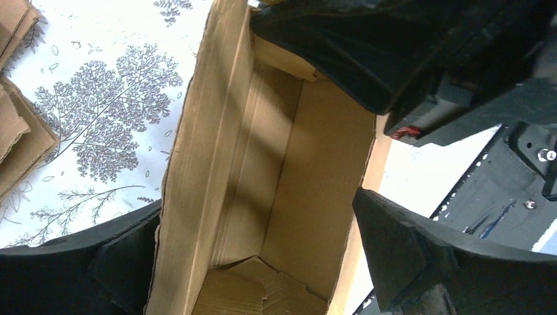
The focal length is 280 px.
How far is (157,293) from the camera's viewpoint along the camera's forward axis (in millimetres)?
97

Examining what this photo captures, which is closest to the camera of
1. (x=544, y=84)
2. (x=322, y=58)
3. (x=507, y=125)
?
(x=544, y=84)

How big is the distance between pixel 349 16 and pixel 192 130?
66mm

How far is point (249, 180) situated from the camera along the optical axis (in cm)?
20.7

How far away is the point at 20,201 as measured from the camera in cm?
22.2

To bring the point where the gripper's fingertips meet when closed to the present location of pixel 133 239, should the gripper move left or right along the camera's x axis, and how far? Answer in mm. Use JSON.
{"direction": "left", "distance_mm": 43}

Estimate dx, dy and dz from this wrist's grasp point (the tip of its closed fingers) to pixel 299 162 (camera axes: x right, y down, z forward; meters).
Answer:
(0.016, -0.017, 0.058)

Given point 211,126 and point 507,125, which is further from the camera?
point 507,125

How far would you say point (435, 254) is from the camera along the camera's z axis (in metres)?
0.075

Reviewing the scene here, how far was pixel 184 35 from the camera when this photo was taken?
0.226m

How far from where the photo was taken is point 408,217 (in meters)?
0.100

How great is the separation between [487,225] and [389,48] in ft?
0.921

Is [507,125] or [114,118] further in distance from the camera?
[507,125]

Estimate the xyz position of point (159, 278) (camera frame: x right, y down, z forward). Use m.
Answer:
(-0.041, 0.040, 0.095)

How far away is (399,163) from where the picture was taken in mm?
272

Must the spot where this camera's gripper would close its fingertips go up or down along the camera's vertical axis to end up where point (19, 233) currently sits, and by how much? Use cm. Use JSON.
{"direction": "down", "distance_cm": 4.0}

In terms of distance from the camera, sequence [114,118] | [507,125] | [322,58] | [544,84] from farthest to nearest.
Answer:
[507,125]
[114,118]
[322,58]
[544,84]

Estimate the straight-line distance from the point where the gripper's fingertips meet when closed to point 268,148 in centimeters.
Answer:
6.8

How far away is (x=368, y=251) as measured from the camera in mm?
130

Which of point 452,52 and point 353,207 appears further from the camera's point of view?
point 353,207

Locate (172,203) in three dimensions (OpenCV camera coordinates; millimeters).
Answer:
(-35, 14, 93)

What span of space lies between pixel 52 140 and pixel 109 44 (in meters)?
0.085

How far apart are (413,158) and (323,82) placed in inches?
5.39

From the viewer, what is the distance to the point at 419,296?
0.273ft

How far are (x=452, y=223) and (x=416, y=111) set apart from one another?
24.5cm

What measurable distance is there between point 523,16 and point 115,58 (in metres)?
0.247

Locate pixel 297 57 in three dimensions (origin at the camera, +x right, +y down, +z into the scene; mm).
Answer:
(11, -63, 172)
